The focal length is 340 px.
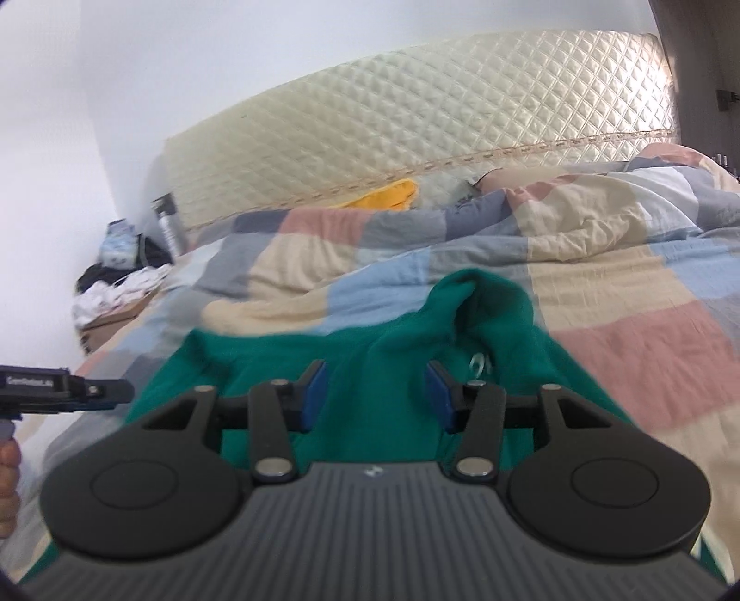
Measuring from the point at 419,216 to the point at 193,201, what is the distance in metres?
0.89

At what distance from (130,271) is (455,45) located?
136.2cm

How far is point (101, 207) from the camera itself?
3.841 ft

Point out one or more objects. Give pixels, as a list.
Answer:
- garment (370, 370)

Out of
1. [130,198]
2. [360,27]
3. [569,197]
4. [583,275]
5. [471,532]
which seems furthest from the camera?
[130,198]

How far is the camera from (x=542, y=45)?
2.396ft

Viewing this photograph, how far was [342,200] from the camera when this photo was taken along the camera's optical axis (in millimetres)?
963

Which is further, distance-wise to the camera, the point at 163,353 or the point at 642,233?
the point at 163,353

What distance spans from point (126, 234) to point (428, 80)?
4.170ft

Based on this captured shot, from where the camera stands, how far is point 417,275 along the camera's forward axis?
0.57 m

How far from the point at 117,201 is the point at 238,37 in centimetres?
92.4

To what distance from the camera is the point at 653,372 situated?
265 millimetres

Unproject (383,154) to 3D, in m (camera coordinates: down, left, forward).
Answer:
(-0.379, -0.021, 0.927)

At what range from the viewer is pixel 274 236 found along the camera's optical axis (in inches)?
30.14

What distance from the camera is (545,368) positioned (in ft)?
0.85

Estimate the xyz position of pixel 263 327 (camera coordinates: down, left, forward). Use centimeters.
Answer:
(6.5, 18.9, 55.7)

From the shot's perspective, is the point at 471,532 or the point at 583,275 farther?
the point at 583,275

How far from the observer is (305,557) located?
0.118 feet
